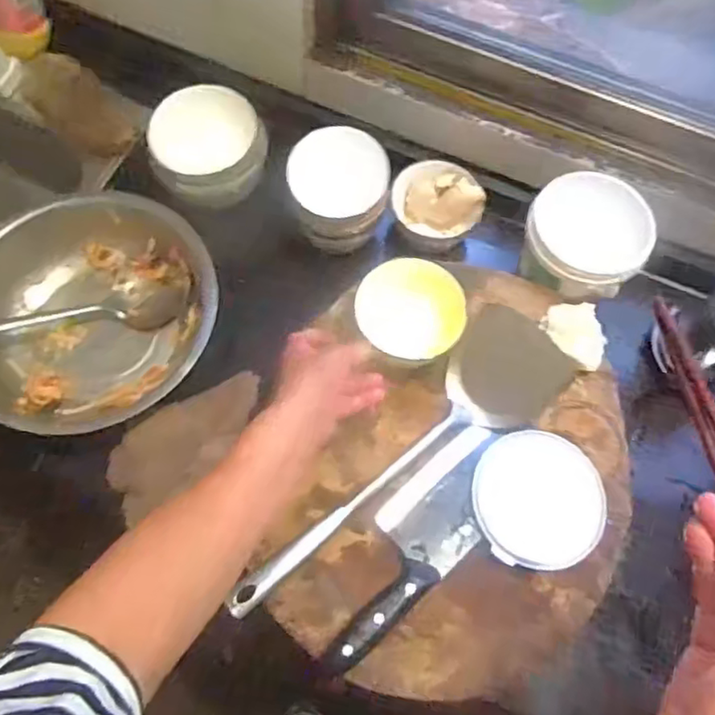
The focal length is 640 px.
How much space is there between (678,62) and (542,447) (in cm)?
55.2

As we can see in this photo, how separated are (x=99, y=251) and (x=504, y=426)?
519 mm

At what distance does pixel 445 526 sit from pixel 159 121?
537mm

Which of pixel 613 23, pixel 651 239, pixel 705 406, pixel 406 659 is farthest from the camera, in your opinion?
pixel 613 23

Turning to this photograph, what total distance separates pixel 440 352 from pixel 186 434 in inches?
11.18

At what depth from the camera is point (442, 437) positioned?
24.73 inches

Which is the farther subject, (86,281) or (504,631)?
(86,281)

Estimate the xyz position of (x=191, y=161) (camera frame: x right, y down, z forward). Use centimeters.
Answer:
(-19.3, -22.8, 74.4)

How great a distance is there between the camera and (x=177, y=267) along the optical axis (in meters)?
0.754

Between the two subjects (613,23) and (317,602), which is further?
(613,23)

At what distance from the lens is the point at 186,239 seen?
731 mm

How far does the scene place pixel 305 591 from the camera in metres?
0.571

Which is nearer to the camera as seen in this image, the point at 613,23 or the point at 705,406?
the point at 705,406

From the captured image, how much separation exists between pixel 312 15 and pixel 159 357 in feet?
1.416

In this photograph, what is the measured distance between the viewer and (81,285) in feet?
2.511

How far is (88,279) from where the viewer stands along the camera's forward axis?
30.21 inches

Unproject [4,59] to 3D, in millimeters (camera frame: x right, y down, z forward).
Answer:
(-476, -402, 861)

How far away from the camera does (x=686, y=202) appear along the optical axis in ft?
2.465

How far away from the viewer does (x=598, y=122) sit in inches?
29.36

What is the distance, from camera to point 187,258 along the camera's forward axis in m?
0.744

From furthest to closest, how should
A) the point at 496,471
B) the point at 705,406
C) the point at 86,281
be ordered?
the point at 86,281 > the point at 496,471 > the point at 705,406

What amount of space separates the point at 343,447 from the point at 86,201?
0.428m

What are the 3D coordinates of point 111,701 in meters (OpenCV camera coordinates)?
(-0.132, 0.185, 0.343)
